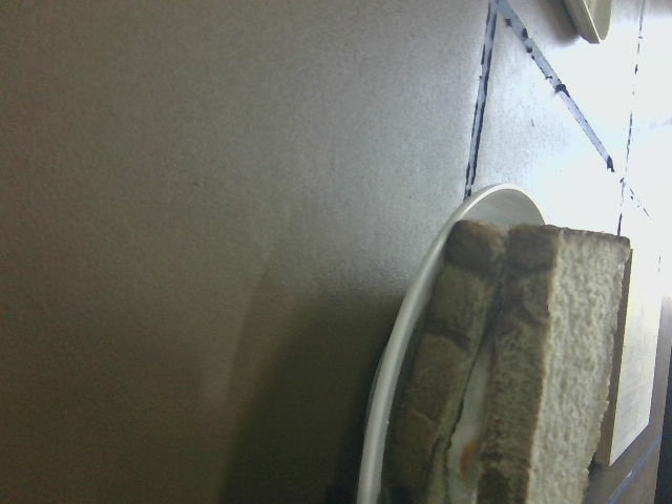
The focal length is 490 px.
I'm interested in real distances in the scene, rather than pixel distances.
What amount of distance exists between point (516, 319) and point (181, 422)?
99 mm

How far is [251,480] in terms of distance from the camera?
144mm

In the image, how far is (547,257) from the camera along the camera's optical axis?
0.143 metres

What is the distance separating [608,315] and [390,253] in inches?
3.69

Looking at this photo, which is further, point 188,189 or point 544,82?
point 544,82

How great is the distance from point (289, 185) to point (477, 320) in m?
0.071

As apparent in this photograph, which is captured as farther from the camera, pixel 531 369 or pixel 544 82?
pixel 544 82

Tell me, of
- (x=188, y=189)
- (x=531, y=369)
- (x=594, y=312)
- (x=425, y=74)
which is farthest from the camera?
(x=425, y=74)

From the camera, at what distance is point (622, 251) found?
0.199 m

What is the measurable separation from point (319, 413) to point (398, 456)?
0.096 ft

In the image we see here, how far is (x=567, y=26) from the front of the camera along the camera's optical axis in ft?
1.151

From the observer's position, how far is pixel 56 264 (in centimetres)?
9.9

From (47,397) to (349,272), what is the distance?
3.94 inches

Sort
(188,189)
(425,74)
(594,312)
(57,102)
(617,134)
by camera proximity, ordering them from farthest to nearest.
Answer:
(617,134), (425,74), (594,312), (188,189), (57,102)

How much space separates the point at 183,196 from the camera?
12.0cm

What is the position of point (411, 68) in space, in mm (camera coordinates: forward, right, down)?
(195, 30, -74)

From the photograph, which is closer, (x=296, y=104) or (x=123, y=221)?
(x=123, y=221)

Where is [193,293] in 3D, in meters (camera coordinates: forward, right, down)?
(0.124, -0.036, 0.010)

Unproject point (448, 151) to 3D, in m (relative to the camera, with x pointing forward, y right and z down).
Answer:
(0.225, 0.052, -0.048)

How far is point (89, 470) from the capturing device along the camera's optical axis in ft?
0.351

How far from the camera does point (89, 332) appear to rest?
0.345ft

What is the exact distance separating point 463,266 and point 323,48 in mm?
82

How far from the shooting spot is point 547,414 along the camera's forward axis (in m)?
0.153
